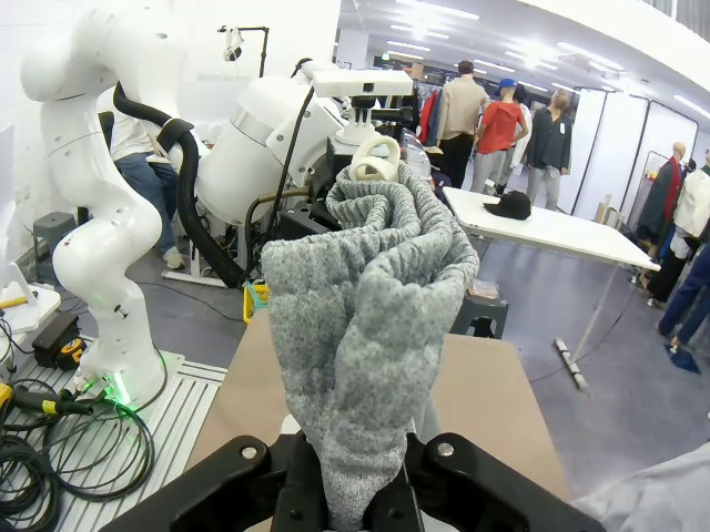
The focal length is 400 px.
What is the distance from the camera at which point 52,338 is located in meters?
0.74

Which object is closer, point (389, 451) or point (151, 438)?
point (389, 451)

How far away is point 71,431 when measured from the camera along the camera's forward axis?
23.83 inches

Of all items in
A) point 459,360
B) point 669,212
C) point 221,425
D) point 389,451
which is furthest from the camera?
point 669,212

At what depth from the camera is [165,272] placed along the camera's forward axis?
2.57m

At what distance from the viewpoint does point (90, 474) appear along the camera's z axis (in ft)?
1.80

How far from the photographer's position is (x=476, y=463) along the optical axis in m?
0.09

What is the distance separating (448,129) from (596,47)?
241.7 centimetres

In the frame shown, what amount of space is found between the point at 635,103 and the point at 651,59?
0.97m

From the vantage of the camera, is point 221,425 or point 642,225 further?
point 642,225

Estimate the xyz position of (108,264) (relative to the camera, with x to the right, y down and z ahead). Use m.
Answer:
(-0.392, -0.026, 0.558)

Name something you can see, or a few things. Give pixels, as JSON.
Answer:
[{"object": "gathered fabric", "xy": [355, 310]}]

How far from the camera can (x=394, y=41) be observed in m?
5.59

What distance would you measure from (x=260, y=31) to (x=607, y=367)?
10.057 ft

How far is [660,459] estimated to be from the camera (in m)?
1.55

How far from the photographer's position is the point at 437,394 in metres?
0.71

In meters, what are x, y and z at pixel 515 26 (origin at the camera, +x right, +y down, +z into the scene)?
(1.978, -3.149, 4.019)

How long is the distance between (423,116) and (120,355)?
12.155 ft
